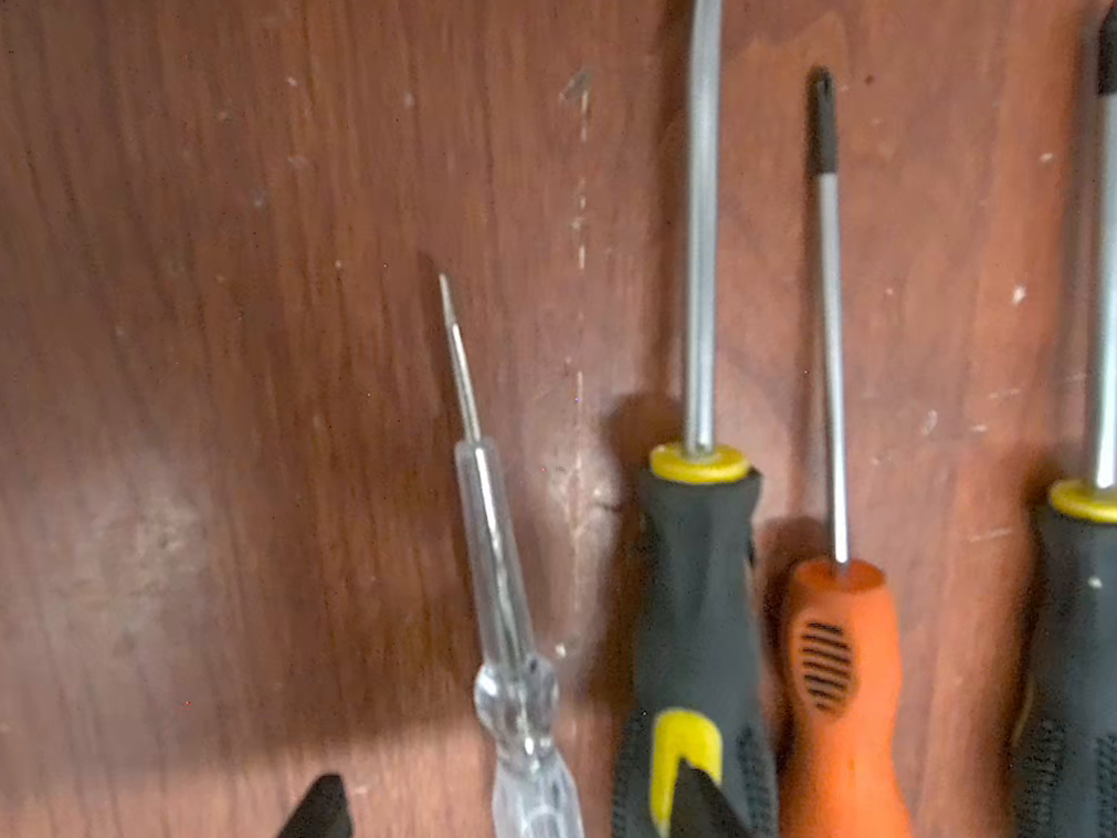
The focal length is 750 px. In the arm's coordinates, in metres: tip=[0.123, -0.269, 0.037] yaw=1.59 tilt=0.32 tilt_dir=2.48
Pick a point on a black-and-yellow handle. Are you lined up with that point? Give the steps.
Black-and-yellow handle: at (698, 722)
Going straight down, the gripper lands at: (475, 674)
Error right in the picture ≈ 0.031 m
Error up in the picture ≈ -0.001 m
Picture right, in the arm's axes = (cos(yaw), sin(yaw)) = (cos(1.59), sin(1.59)) = (-0.019, 1.000)
Picture up, in the arm's axes = (-sin(yaw), cos(yaw)) = (-1.000, -0.019)
Move = error right × picture right + error up × picture up = 0.031 × (-0.019, 1.000) + (-0.001) × (-1.000, -0.019) = (0.000, 0.031) m
New position = tip + move = (0.123, -0.269) + (0.000, 0.031) = (0.123, -0.238) m
Distance to move = √(0.000² + 0.031²) = 0.031 m
Lined up (within 0.02 m)? 0.031 ≥ 0.02, so no
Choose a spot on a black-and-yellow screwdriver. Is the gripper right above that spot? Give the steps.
Black-and-yellow screwdriver: at (1096, 767)
Going straight down, the gripper lands at: (475, 674)
Error right in the picture ≈ 0.107 m
Error up in the picture ≈ -0.020 m
Picture right, in the arm's axes = (cos(yaw), sin(yaw)) = (cos(1.59), sin(1.59)) = (-0.019, 1.000)
Picture up, in the arm's axes = (-sin(yaw), cos(yaw)) = (-1.000, -0.019)
Move = error right × picture right + error up × picture up = 0.107 × (-0.019, 1.000) + (-0.020) × (-1.000, -0.019) = (0.018, 0.107) m
New position = tip + move = (0.123, -0.269) + (0.018, 0.107) = (0.141, -0.162) m
Distance to move = √(0.018² + 0.107²) = 0.109 m
Lined up (within 0.02 m)? 0.109 ≥ 0.02, so no
